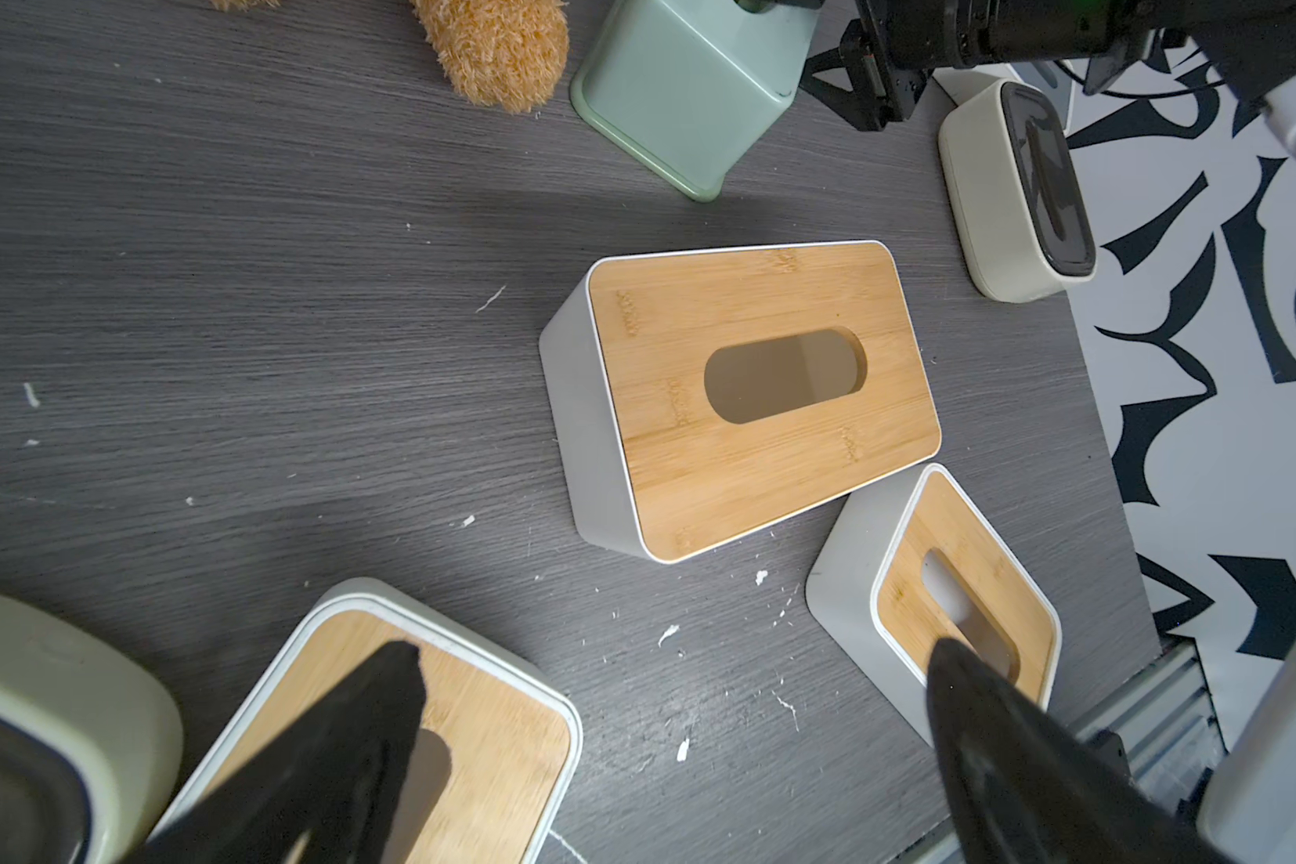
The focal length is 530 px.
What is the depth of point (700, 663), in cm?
32.2
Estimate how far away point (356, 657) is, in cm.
19.4
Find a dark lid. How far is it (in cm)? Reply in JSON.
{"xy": [1035, 134], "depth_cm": 51.9}
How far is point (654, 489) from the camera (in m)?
0.224
